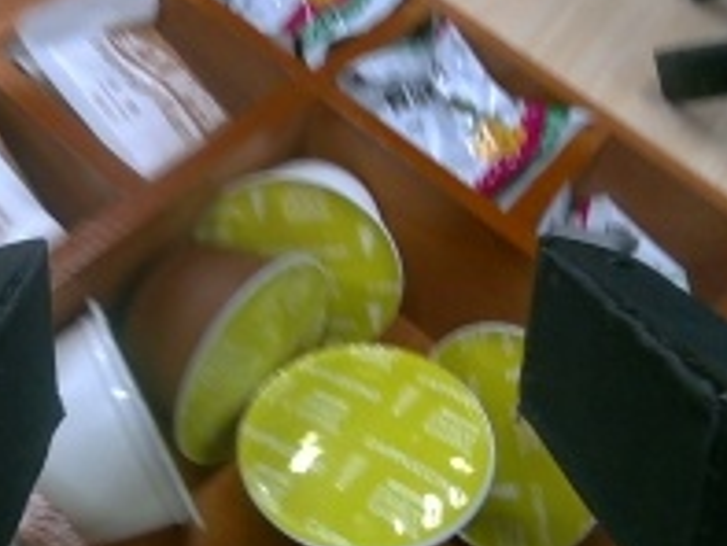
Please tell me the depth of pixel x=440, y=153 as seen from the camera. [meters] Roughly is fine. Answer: Approx. 0.23 meters
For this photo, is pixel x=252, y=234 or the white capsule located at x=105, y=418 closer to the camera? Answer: The white capsule located at x=105, y=418
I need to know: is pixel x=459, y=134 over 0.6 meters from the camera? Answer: No
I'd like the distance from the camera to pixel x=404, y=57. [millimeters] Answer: Approx. 239 millimeters
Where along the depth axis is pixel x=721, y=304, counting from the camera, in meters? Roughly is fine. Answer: Approx. 0.25 meters
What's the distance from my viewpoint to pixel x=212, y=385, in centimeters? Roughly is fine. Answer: Approx. 17 centimeters
